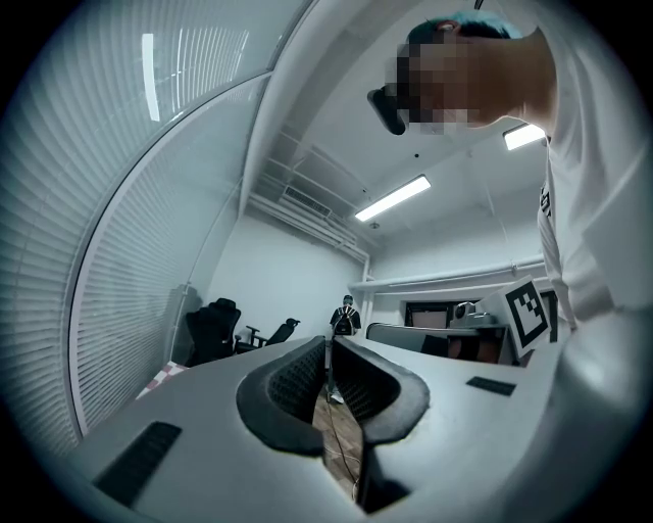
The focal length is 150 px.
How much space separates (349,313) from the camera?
7.994 ft

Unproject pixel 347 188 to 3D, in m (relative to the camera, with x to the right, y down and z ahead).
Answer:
(0.383, -1.295, 2.590)

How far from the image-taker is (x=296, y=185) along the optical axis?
8.930 feet

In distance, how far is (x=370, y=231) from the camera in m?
3.435

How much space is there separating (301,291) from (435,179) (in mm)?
2984

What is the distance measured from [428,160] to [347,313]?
2598mm

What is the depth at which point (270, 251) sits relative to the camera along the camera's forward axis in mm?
2709

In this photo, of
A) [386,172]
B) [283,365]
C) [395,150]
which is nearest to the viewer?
[283,365]

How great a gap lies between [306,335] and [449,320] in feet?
8.593

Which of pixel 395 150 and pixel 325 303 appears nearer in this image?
pixel 395 150

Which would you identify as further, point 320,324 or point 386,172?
point 320,324

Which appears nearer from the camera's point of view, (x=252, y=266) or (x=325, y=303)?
(x=252, y=266)

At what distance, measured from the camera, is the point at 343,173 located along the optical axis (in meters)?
2.194

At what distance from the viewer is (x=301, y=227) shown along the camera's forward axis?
283.3 centimetres

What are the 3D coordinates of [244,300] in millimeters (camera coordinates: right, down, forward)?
(-1334, 656, 2306)

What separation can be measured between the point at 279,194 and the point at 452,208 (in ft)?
10.592

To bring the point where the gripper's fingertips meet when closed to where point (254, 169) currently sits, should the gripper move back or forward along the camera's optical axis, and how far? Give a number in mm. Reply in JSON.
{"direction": "forward", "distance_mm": 1551}

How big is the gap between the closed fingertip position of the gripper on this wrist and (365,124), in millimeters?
2339

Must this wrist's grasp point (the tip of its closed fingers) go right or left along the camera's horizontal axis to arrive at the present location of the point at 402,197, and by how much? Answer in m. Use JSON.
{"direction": "right", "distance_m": 0.975}

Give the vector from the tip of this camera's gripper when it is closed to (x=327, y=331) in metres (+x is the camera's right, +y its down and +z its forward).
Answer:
(0.013, 1.400, 2.885)

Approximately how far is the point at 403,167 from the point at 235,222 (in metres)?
2.748

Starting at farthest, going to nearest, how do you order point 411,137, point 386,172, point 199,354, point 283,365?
point 386,172 > point 411,137 > point 199,354 > point 283,365

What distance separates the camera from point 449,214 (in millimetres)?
2364

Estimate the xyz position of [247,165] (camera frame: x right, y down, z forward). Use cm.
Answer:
(-79.2, -95.8, 131.2)

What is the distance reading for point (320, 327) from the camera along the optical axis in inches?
115.90

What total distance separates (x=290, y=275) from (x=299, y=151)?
2092 mm

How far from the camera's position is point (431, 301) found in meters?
2.556
